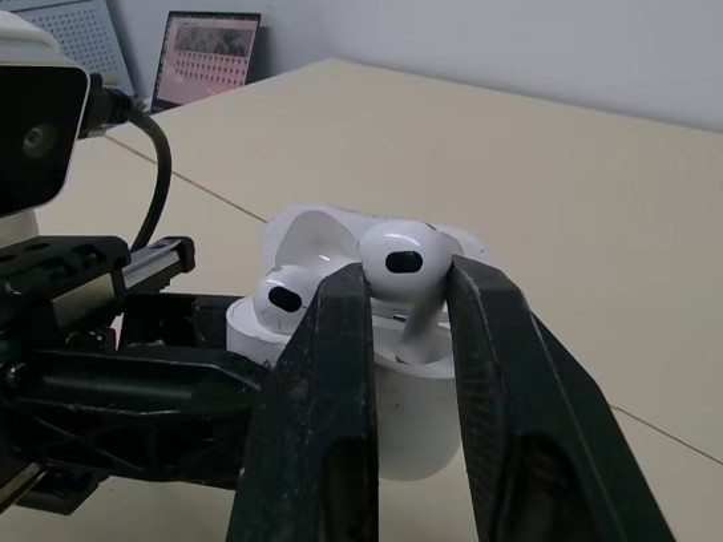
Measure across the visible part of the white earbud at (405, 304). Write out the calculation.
True span ≈ 2.7 cm
Opposite edges: (405, 221), (405, 361)
Span in pixels = 361 − 221 = 140 px
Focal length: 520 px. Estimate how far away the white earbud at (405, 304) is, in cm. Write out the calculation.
Distance = focal length × true span ÷ span in pixels = 520 × 2.7 ÷ 140 = 10.0 cm
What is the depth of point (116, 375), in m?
0.100
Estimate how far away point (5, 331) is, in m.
0.101
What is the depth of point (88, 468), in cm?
9.8
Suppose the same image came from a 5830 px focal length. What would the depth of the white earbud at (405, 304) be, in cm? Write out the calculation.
Distance = focal length × true span ÷ span in pixels = 5830 × 2.7 ÷ 140 = 112.4 cm
